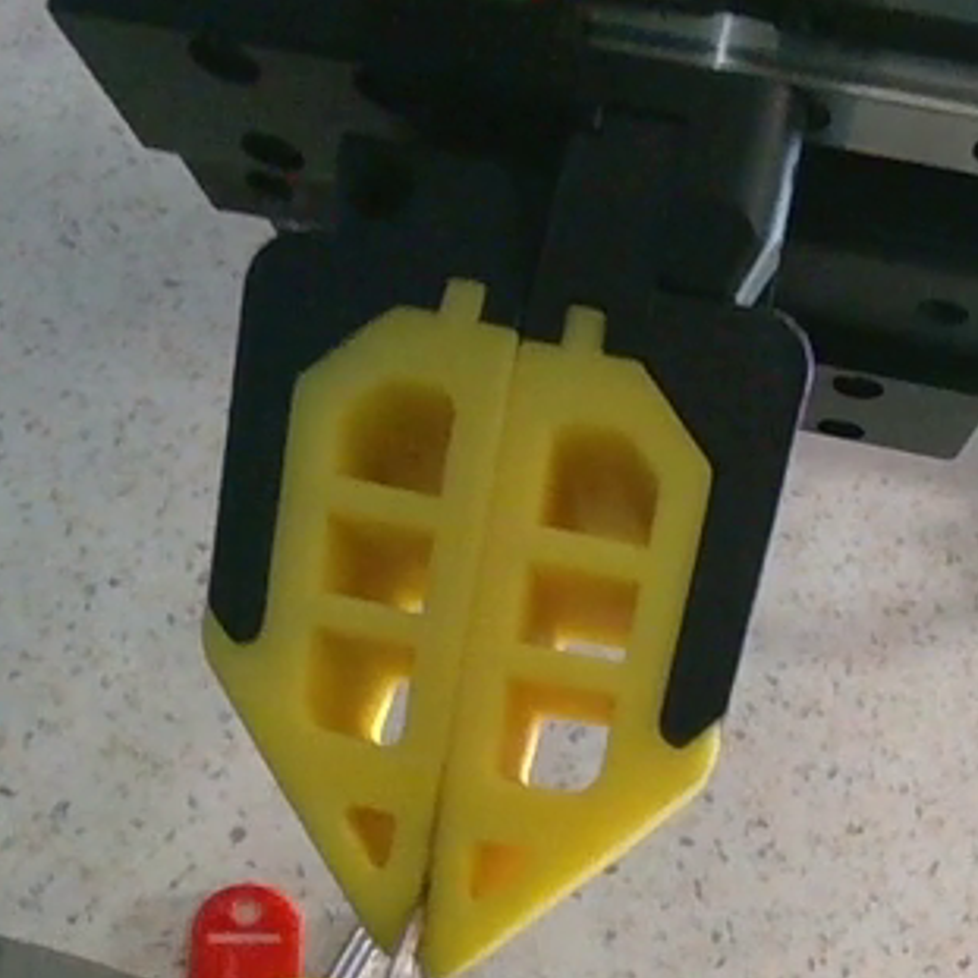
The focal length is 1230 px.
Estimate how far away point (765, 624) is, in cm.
36.3
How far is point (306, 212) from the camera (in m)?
0.141
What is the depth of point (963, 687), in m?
0.376
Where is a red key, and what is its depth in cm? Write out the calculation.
Location: (243, 929)
Endpoints: (193, 941), (300, 941)
Size in the image = 300 - 193 = 107 px
Real size ≈ 2.1 cm
Distance = focal length * real size / size in the image = 1230 * 2.1 / 107 = 24.1 cm
